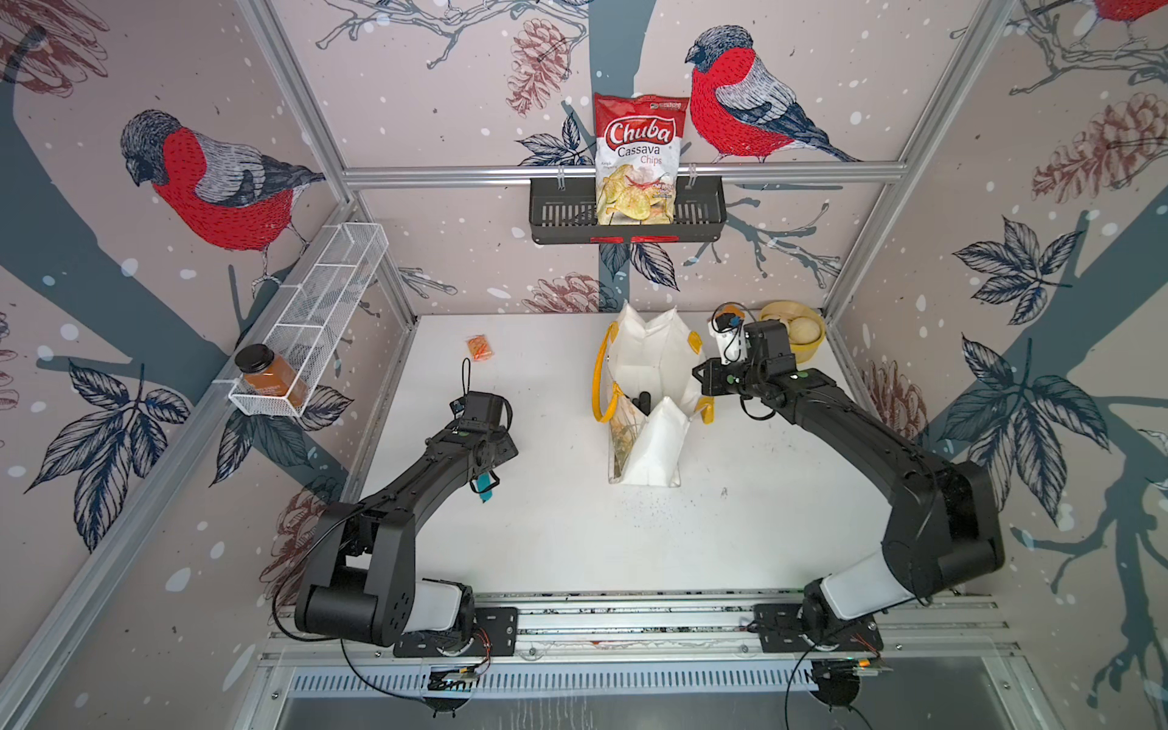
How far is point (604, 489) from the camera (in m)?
0.91
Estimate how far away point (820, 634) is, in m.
0.67
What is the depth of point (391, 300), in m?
1.20
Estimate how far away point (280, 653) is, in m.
0.73
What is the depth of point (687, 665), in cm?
72.8
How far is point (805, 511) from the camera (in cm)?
86.5
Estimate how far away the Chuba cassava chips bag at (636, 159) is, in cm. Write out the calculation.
Actual span ≈ 16.5 cm
Edge pixels: (594, 159), (677, 159)
Span in the image = 677 - 594 = 83 px
Focal length ≈ 440 px
Depth = focal length * actual span / span in the image = 440 * 16.5 / 83 = 87.5 cm
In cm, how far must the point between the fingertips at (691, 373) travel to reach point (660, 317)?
13.0
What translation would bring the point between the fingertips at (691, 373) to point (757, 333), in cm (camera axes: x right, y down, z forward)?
6.1, -7.1, -19.3
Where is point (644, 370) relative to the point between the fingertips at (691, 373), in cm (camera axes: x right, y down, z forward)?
-7.3, 0.3, 21.0
